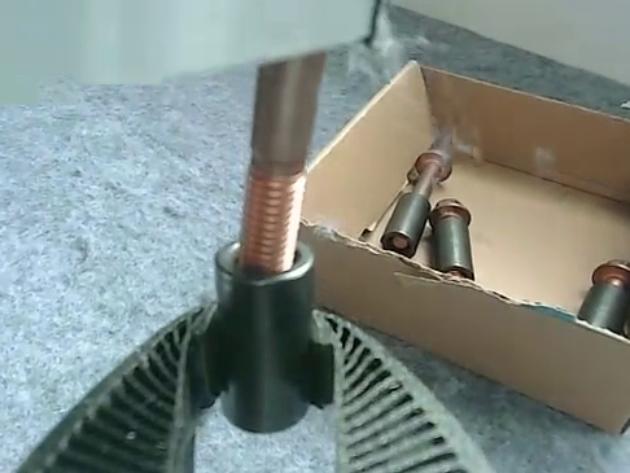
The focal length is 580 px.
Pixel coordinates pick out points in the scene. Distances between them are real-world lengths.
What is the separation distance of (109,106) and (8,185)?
96mm

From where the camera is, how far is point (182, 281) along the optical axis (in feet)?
0.909

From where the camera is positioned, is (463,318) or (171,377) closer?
(171,377)

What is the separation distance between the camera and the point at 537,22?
458 mm

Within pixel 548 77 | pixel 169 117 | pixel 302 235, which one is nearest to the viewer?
pixel 302 235

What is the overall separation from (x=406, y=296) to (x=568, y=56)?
1.043 ft

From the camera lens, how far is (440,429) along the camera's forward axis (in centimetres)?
8.9

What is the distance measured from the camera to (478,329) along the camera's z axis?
22.5 cm

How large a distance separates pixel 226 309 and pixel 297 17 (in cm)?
5.7

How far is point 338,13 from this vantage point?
0.230 ft

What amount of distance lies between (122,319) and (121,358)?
0.069 feet

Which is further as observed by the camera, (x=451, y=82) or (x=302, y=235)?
(x=451, y=82)

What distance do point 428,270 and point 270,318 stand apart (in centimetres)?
12.8

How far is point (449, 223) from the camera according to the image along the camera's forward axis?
11.22 inches

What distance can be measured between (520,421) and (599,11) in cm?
32.8

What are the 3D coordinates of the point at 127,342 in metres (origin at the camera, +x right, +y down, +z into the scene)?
(-0.080, 0.045, 0.250)

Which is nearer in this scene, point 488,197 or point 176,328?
point 176,328

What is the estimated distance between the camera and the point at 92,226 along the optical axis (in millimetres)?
304

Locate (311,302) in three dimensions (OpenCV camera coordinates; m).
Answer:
(-0.001, 0.012, 0.106)

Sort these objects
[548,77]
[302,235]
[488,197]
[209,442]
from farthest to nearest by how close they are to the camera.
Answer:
[548,77] > [488,197] > [302,235] > [209,442]

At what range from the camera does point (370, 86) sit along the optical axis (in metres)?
0.423

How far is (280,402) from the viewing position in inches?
4.32

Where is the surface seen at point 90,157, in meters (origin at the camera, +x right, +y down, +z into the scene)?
(-0.136, -0.048, 0.350)
